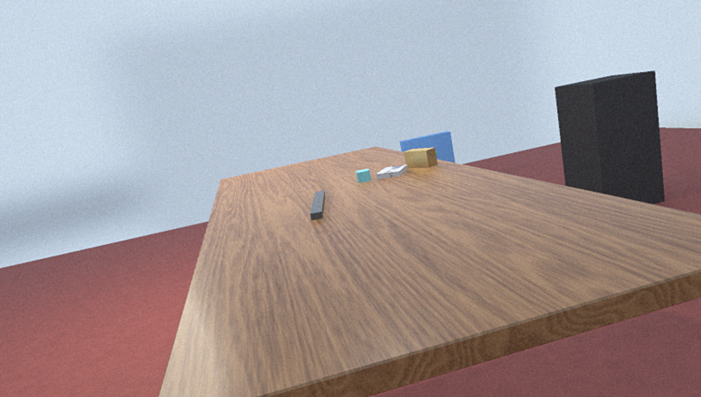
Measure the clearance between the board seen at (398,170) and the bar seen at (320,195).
~17 cm
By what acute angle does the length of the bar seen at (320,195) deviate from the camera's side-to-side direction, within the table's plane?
~88 degrees
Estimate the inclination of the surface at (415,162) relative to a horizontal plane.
~90 degrees
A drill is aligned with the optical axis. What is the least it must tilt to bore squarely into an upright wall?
~11 degrees
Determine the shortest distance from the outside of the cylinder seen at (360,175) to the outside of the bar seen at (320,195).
~14 cm
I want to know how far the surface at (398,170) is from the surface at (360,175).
~10 cm
